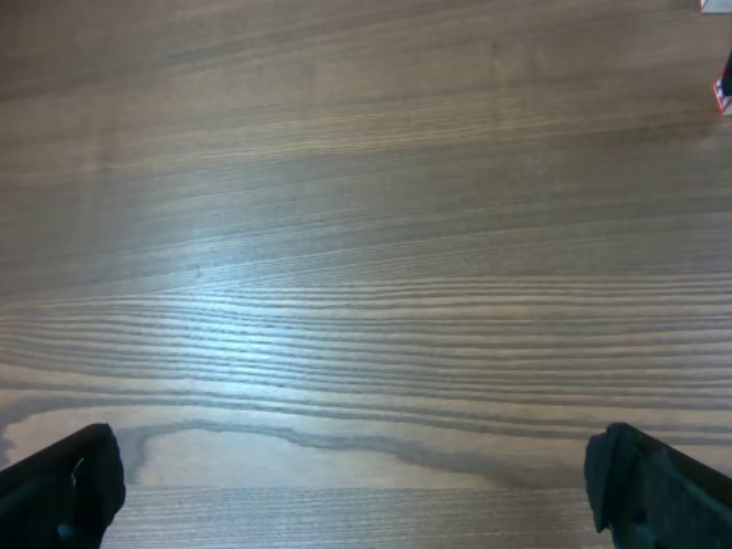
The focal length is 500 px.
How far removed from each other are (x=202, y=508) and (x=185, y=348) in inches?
4.82

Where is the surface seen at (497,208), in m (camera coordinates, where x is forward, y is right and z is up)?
(0.394, 0.105, 0.053)

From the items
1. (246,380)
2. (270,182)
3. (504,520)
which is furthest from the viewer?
(270,182)

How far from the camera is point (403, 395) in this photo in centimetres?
36.3

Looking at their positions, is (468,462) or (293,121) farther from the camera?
(293,121)

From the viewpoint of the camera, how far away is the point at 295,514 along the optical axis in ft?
1.149

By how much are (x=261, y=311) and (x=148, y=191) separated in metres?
0.168

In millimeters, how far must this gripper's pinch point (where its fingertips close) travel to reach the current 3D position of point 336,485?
282

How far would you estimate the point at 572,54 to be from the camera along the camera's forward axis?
0.425 meters

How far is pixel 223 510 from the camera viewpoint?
0.359 m

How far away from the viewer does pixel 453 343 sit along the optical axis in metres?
0.368

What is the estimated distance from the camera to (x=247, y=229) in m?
0.427

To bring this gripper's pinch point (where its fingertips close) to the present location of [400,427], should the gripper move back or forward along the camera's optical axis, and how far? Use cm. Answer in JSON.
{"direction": "forward", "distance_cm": 26.1}

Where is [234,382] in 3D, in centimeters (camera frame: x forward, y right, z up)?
(38.7, -10.4, -8.4)

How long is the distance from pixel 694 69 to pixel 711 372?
0.807 feet

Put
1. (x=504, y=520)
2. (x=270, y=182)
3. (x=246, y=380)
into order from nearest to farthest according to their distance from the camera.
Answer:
1. (x=504, y=520)
2. (x=246, y=380)
3. (x=270, y=182)

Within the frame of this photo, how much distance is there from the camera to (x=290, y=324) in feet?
1.292

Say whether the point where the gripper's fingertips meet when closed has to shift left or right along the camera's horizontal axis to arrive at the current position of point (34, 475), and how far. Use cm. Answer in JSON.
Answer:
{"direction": "left", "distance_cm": 4.7}

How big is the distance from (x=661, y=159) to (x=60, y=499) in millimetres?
432

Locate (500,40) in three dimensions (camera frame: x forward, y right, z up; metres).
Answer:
(0.441, 0.120, 0.209)

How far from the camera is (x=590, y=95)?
1.345ft

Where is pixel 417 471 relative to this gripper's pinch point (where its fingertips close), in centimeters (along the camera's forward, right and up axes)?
(25.0, 3.7, -10.4)

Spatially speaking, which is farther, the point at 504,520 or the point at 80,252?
the point at 80,252

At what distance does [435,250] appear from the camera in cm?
39.2

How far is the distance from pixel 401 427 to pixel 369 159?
222mm

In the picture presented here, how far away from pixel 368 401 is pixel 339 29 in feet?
1.146

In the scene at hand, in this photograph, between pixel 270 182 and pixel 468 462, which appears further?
pixel 270 182
